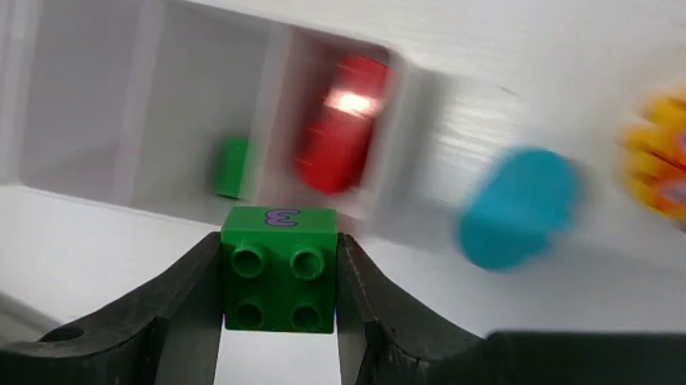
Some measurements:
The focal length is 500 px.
**Question:** Pretend the robot grabs the red lego @ (331,160) and brings it to the white plastic divided tray @ (107,91). Does the gripper carry it left or right in the frame?
**Answer:** left

**Question:** Tell me if the white plastic divided tray @ (107,91) is up or down from the red lego @ (331,160) in this photo.
**Answer:** up

